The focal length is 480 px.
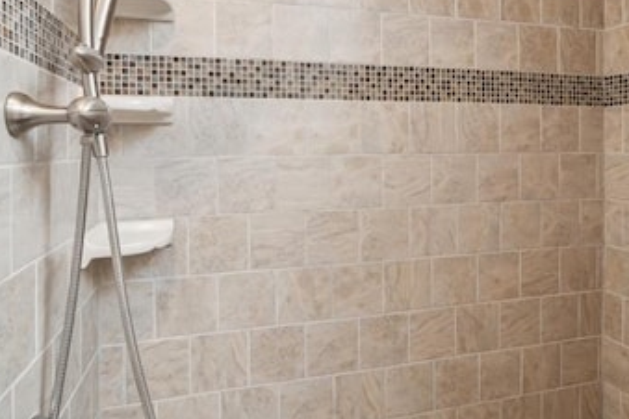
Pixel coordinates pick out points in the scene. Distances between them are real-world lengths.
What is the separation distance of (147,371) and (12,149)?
0.88 meters

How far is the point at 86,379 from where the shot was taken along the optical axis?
4.09ft

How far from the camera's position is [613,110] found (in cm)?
163

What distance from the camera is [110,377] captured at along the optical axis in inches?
55.9

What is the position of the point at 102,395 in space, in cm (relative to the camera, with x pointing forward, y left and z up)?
(142, 56, -49)

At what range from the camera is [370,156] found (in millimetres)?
1503

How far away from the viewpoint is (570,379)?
5.81 feet

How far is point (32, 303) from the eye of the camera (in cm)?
86

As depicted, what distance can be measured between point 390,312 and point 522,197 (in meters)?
0.60

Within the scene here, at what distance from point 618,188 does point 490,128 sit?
1.67ft

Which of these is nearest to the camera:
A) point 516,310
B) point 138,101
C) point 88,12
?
point 88,12

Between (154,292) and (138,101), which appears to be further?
(154,292)

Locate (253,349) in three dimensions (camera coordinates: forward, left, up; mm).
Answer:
(1503, 174, -395)

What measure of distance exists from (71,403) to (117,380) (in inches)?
12.8

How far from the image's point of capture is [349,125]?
147cm

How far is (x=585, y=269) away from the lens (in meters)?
1.73

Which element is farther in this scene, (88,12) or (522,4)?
(522,4)

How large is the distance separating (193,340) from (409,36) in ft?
3.69

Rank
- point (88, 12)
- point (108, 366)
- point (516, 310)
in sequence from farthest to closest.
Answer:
point (516, 310) → point (108, 366) → point (88, 12)

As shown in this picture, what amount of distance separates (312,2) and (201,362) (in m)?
1.10

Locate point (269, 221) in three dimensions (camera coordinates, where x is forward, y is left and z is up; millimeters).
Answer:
(1466, 129, -25)

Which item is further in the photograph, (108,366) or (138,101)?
(108,366)

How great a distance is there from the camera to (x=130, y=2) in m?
1.17
